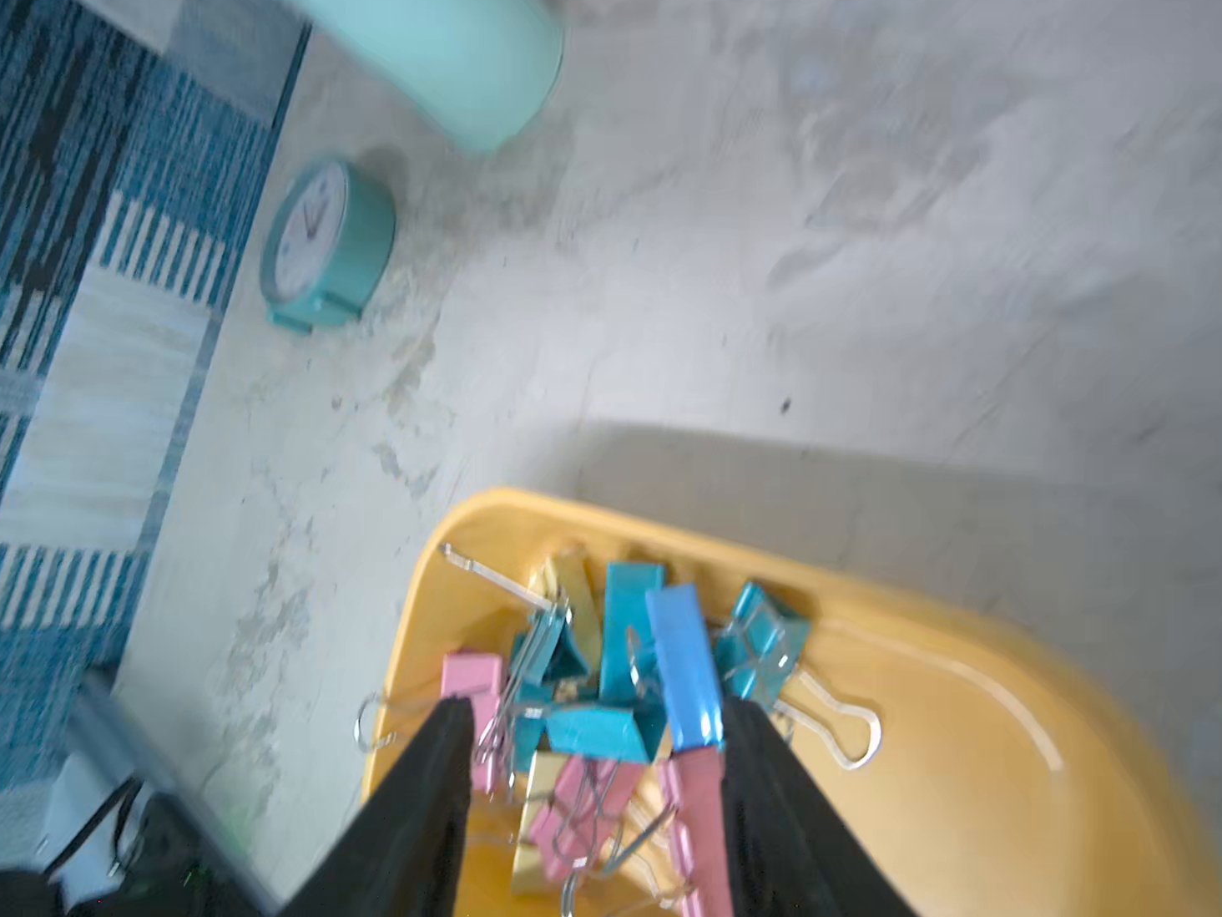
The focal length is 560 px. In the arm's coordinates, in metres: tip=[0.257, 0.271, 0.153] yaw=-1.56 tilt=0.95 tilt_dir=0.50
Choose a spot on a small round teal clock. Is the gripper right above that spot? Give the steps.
Small round teal clock: at (323, 240)
Where the gripper would land: (811, 680)
Gap right in the picture ≈ -0.306 m
Gap up in the picture ≈ 0.267 m
Picture right, in the arm's axes = (cos(yaw), sin(yaw)) = (cos(-1.56), sin(-1.56)) = (0.011, -1.000)
Picture up, in the arm's axes = (-sin(yaw), cos(yaw)) = (1.000, 0.011)
Move = gap right × picture right + gap up × picture up = -0.306 × (0.011, -1.000) + 0.267 × (1.000, 0.011) = (0.264, 0.309) m
Target = tip + move = (0.257, 0.271) + (0.264, 0.309) = (0.521, 0.580) m
Length of the move = √(0.264² + 0.309²) = 0.406 m
Lined up (within 0.02 m)? 0.406 ≥ 0.02, so no
